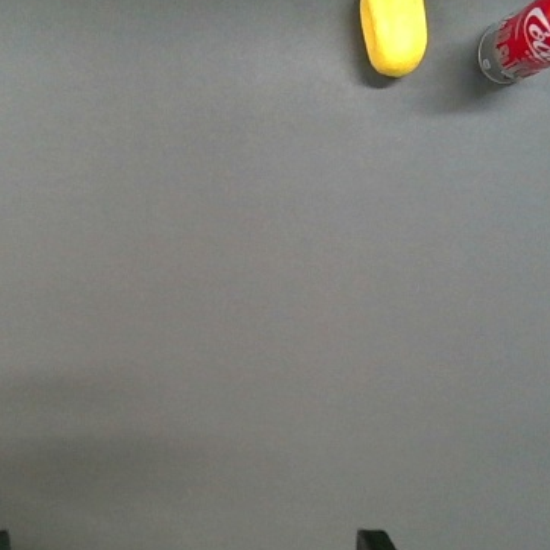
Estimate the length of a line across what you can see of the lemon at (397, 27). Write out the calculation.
Physical size ~ 5.1 cm
Endpoints: (360, 27), (427, 27)
Size in pixels = 427 - 360 = 67 px
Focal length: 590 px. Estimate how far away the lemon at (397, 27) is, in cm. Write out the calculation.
Depth = focal length * physical size / size in pixels = 590 * 5.1 / 67 = 44.9 cm
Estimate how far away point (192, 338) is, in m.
0.564
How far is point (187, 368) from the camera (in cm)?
57.2
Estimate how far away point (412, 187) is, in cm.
53.1
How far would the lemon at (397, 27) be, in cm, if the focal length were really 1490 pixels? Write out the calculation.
Depth = focal length * physical size / size in pixels = 1490 * 5.1 / 67 = 113.4 cm
